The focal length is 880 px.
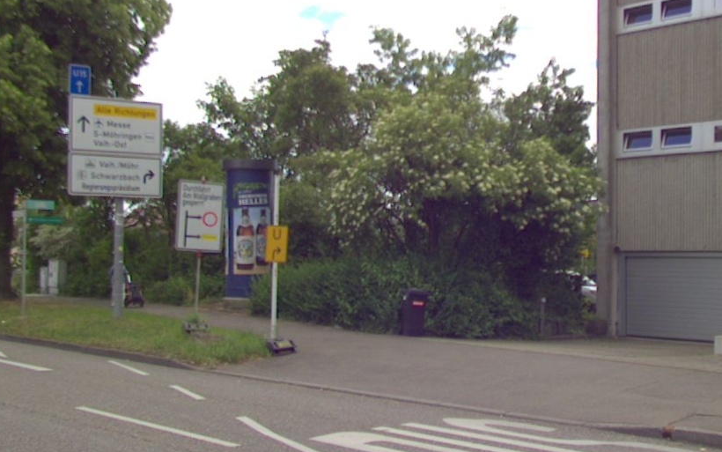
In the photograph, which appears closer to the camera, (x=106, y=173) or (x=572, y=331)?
(x=106, y=173)

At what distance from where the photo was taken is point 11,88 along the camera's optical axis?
23118mm

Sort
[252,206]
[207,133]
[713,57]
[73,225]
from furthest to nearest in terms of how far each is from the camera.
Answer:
[73,225]
[207,133]
[252,206]
[713,57]

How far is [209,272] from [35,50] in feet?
29.5

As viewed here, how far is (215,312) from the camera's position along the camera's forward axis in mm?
25755

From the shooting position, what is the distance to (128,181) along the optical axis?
20023 millimetres

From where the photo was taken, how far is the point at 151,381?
1291cm

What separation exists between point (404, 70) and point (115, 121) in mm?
8436

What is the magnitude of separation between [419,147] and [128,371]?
720 centimetres

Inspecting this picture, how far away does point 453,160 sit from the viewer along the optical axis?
18365 millimetres

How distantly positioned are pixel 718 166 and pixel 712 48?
9.19ft

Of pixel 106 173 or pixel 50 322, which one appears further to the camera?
pixel 50 322

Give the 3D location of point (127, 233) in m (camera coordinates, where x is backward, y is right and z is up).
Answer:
(-38.01, -9.85, -0.33)

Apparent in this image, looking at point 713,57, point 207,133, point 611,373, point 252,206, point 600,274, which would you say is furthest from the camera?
point 207,133

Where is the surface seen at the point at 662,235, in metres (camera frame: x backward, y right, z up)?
(-21.92, 7.68, -0.24)

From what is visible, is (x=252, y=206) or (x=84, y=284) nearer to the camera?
(x=252, y=206)

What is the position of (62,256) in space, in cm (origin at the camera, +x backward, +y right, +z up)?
(-3809, -1258, -128)

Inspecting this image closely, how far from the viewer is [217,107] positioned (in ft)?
106

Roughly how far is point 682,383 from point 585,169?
13408 millimetres

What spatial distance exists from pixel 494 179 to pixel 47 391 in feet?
32.5

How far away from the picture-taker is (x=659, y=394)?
992 centimetres

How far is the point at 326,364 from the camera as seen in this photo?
46.5 ft

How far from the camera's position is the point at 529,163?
62.1ft
